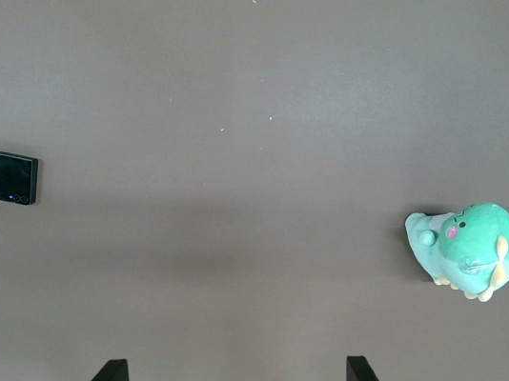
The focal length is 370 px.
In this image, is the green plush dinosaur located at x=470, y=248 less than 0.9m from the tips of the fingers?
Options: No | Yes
Yes
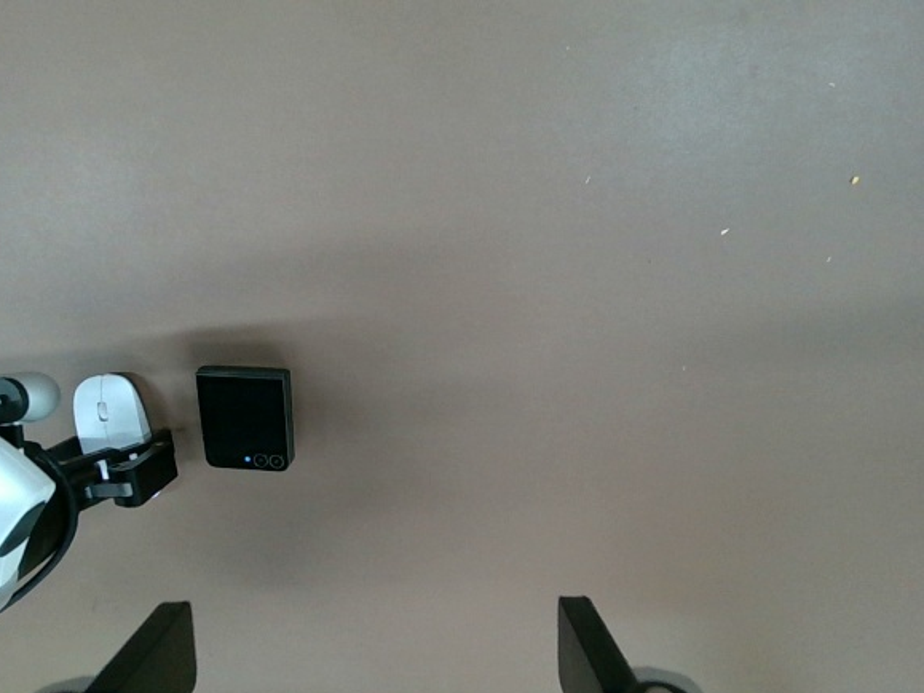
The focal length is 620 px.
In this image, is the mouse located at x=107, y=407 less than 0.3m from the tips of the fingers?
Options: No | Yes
No
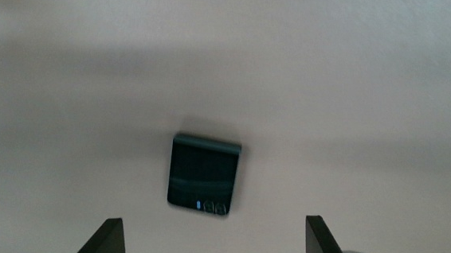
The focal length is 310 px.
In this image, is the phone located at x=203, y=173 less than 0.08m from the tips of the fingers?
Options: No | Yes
No
